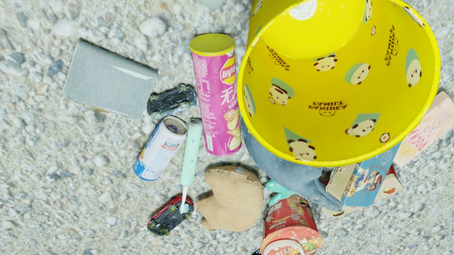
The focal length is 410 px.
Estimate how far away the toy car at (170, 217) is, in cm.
90.2
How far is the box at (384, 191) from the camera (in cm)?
87.4
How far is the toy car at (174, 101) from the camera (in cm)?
72.1
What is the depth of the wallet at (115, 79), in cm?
68.8
